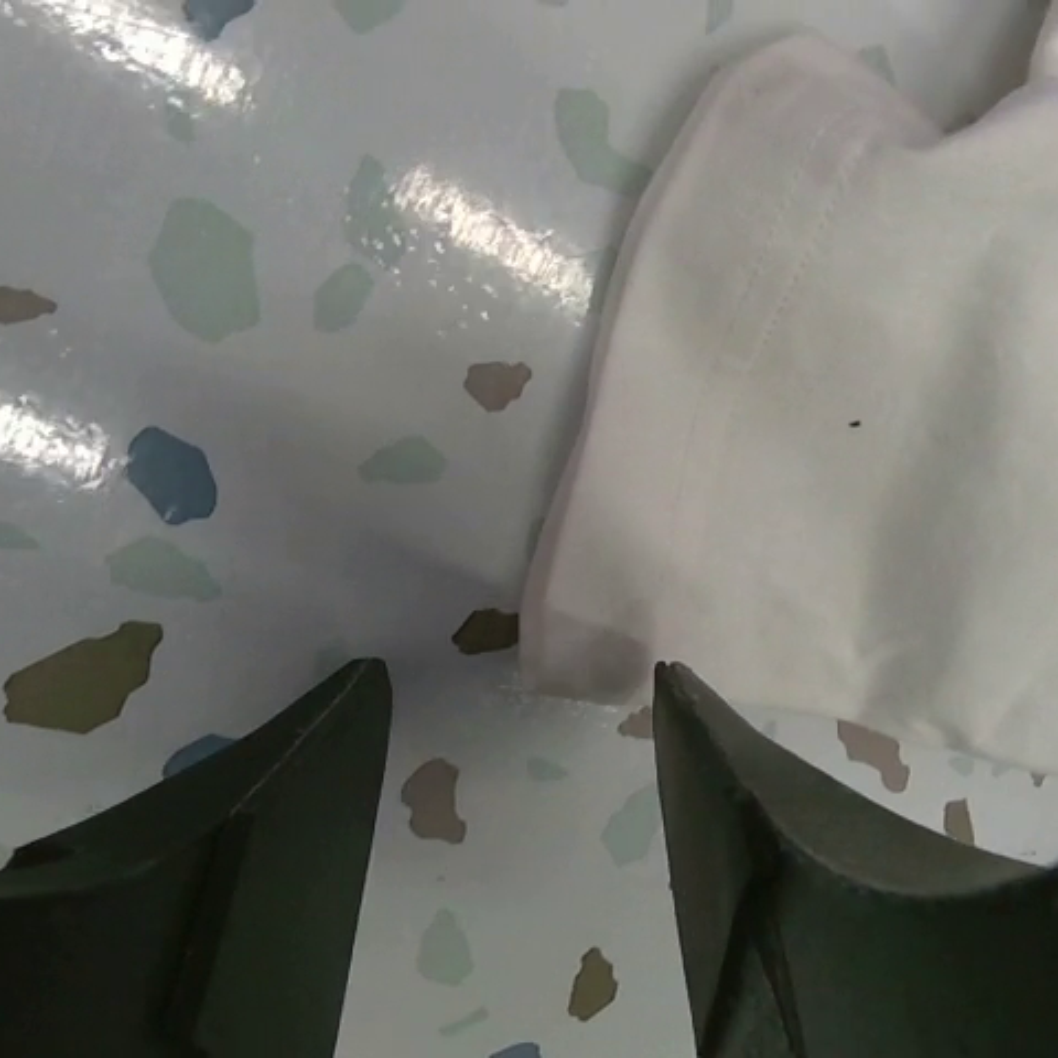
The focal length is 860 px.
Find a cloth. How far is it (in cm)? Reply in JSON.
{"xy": [911, 474], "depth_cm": 15.1}
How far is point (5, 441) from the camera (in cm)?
12.4
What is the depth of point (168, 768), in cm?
14.5
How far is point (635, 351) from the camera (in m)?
0.147
